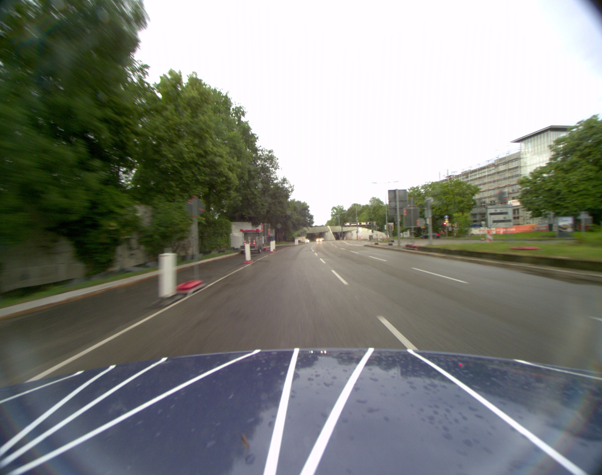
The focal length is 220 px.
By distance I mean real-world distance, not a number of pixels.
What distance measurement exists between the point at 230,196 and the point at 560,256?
19.5 meters

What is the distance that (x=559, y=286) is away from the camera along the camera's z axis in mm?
7248

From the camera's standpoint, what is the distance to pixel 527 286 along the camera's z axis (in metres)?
7.06

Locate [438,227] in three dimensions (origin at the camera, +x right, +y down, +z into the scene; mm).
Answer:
(34259, -2525, 55703)

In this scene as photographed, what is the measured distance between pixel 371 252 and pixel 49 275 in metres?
21.8

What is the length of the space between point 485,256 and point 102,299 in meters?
15.8

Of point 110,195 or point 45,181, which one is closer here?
point 45,181

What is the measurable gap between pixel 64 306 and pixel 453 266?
15102 millimetres

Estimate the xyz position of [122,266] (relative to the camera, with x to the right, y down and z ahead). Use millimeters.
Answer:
(-9533, 1573, 11557)

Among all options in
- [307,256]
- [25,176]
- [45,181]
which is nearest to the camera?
[25,176]

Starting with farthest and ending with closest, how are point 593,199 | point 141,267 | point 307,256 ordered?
point 593,199, point 307,256, point 141,267

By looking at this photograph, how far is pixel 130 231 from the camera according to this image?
35.8 ft

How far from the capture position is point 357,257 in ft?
56.1

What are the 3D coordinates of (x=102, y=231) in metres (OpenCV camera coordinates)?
(-9.30, -0.26, 10.16)

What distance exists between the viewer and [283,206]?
37.7m

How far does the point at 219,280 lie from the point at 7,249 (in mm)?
6914

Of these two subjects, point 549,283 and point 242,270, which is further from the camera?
point 242,270

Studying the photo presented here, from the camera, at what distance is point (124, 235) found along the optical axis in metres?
10.8

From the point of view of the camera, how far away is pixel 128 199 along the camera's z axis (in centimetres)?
1330

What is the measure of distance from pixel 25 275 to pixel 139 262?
13.4 ft

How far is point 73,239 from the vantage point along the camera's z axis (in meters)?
10.4

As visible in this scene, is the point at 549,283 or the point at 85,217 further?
the point at 85,217

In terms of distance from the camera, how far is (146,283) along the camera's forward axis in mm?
9106
